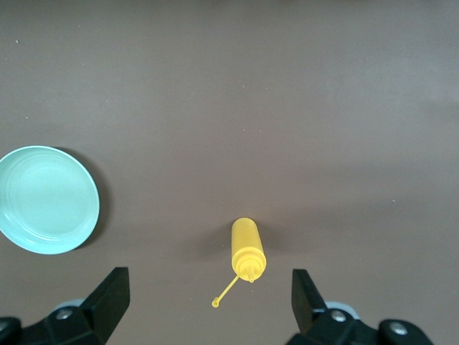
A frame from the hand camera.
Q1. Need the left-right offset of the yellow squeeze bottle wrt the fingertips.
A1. Right 0.037 meters.

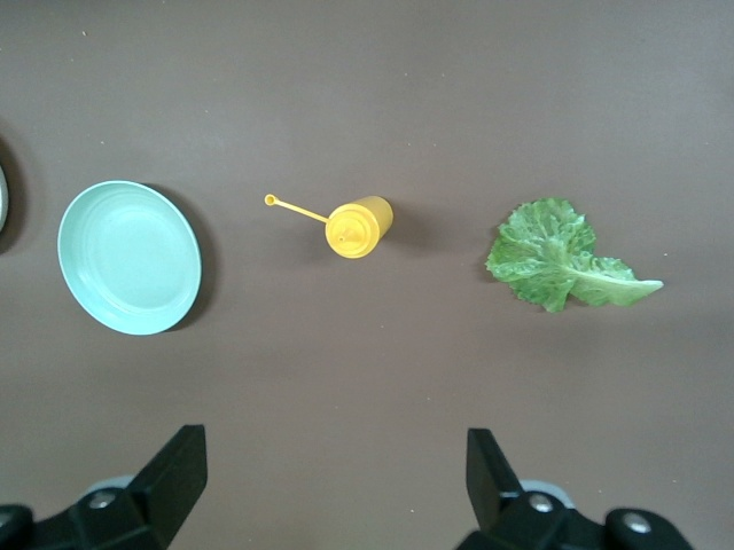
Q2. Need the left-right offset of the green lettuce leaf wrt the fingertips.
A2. Right 0.202 meters.

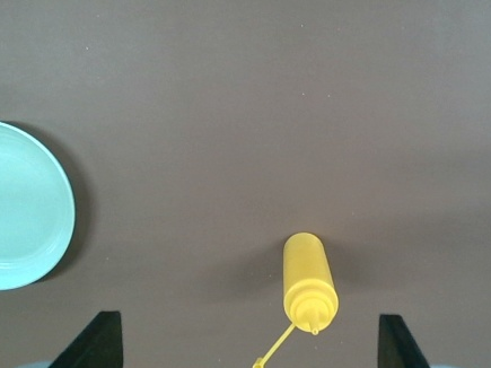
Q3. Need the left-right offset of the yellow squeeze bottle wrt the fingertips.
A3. Right 0.037 meters.

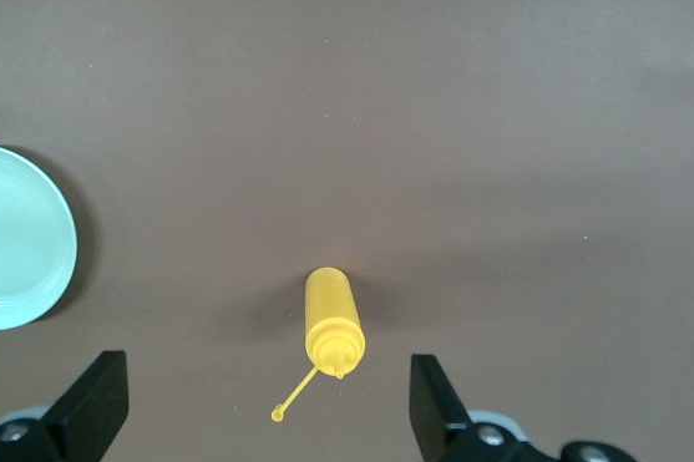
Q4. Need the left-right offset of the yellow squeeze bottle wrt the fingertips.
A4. Right 0.037 meters.

